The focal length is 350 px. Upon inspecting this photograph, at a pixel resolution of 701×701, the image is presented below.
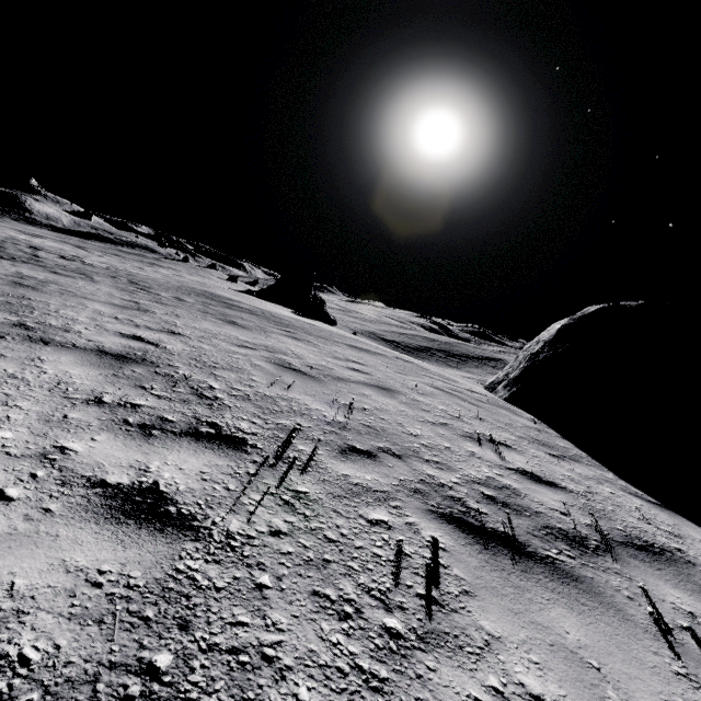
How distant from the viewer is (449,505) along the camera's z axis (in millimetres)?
2977

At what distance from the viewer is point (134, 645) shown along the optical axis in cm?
122

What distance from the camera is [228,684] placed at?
1186mm

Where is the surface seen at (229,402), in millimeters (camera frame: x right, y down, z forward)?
(-1322, 568, 3828)

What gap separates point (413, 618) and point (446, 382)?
343 inches

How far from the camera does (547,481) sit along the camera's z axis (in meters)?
4.21

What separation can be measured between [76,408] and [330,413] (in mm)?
2535

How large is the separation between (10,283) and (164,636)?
8713mm

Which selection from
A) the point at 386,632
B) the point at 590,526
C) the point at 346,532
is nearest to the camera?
the point at 386,632

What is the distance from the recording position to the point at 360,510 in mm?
2486

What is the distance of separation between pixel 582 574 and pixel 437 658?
5.44 feet

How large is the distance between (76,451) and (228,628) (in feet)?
5.09

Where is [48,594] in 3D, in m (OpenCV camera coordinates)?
(-1.12, 0.91, 1.30)

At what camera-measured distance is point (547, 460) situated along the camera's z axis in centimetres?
526

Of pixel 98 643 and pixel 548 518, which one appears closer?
pixel 98 643

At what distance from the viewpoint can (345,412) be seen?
4.60 meters

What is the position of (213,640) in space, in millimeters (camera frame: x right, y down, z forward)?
(-514, 1084, 1312)

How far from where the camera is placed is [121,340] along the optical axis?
496 cm

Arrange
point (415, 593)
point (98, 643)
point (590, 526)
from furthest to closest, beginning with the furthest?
1. point (590, 526)
2. point (415, 593)
3. point (98, 643)

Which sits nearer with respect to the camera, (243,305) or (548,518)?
(548,518)

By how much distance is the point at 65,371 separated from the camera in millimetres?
3373

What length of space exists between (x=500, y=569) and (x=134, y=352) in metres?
4.65

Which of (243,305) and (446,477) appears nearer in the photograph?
(446,477)
